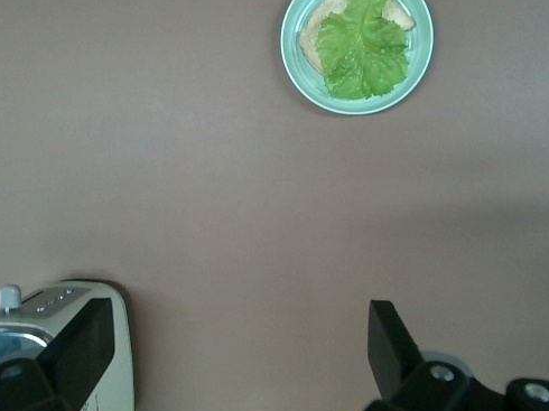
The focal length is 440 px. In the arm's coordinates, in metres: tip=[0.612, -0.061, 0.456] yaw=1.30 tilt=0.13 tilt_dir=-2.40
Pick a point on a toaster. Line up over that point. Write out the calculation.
Toaster: at (26, 325)
Where the gripper would land: (298, 200)
Offset right in the picture ≈ -0.305 m
Offset up in the picture ≈ -0.123 m
Picture right, in the arm's axes = (cos(yaw), sin(yaw)) = (cos(1.30), sin(1.30)) = (0.267, 0.964)
Picture up, in the arm's axes = (-sin(yaw), cos(yaw)) = (-0.964, 0.267)
Move = offset right × picture right + offset up × picture up = -0.305 × (0.267, 0.964) + (-0.123) × (-0.964, 0.267) = (0.037, -0.327) m
Target = tip + move = (0.612, -0.061) + (0.037, -0.327) = (0.649, -0.388) m
Length of the move = √(0.037² + (-0.327)²) = 0.329 m
Lined up to begin with (within 0.02 m)? 0.329 ≥ 0.02, so no
